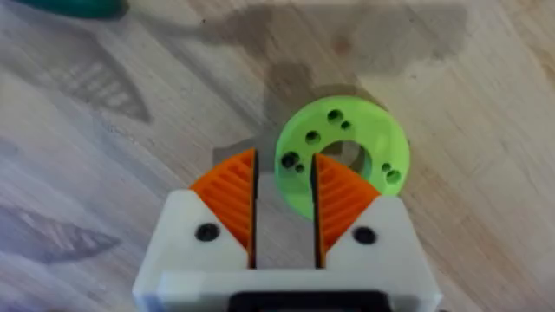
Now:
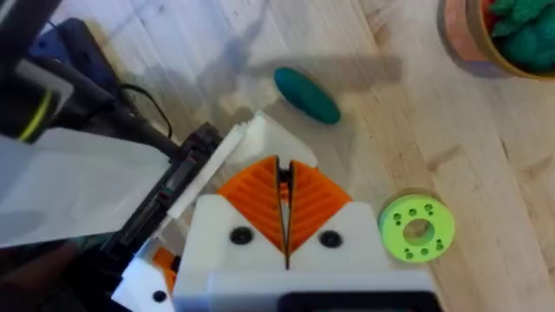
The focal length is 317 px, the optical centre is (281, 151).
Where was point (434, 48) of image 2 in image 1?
out of view
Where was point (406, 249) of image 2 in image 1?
hidden
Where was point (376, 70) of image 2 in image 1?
out of view
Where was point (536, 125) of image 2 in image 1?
out of view
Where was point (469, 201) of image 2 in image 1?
[428, 86]
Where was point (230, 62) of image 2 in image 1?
out of view
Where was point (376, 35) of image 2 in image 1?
out of view
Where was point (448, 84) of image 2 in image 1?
out of view
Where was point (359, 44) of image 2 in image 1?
out of view
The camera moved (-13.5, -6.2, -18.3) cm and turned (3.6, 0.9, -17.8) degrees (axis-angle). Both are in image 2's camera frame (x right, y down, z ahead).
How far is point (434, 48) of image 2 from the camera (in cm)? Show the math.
In image 1: out of view, so can't triangulate
Estimated depth ≈ 35.7 cm
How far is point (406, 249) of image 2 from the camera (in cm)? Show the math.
In image 1: hidden, so can't triangulate
Estimated depth ≈ 40.3 cm
